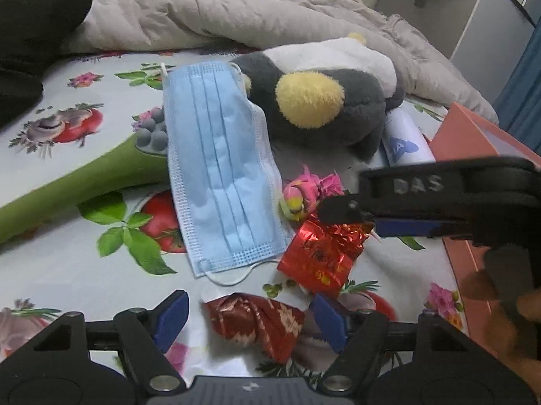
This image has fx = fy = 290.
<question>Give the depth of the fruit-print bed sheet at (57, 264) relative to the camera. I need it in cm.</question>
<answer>19.2 centimetres</answer>
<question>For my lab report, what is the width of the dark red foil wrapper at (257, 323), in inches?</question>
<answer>1.2 inches</answer>
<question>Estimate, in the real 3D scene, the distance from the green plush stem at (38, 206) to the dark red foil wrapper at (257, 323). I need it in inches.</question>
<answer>7.7 inches</answer>
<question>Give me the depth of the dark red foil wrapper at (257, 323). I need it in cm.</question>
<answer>16.9 centimetres</answer>
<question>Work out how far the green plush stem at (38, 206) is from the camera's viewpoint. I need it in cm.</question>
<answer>19.5 centimetres</answer>
